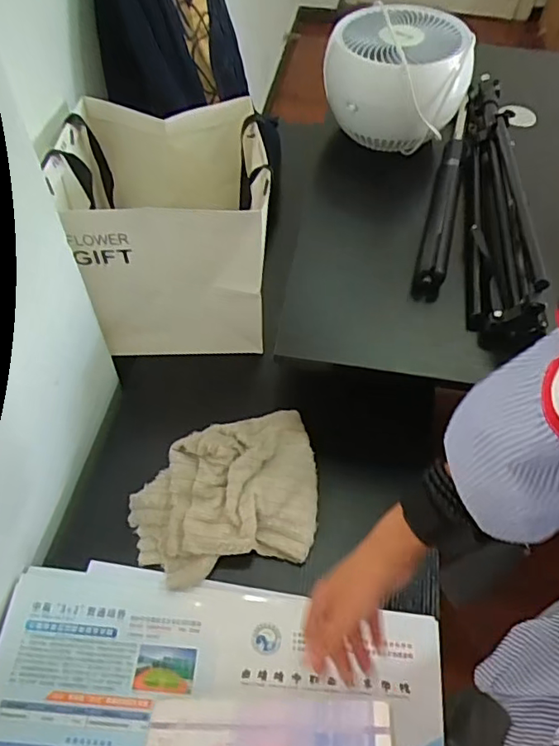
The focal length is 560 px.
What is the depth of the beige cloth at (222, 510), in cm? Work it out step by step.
Opposite edges: (127, 520), (317, 479)
Actual span ≈ 21.1 cm
Span in pixels = √((317 - 127)² + (520 - 479)²) = 194 px
Distance from the camera = focal length · actual span / span in pixels = 560 · 21.1 / 194 = 60.9 cm
